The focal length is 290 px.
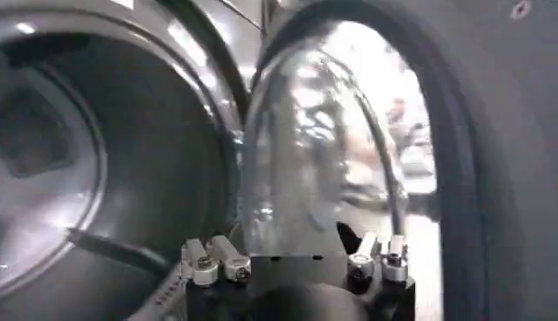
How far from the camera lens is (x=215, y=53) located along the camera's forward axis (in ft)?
1.62

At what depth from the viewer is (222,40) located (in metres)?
0.50
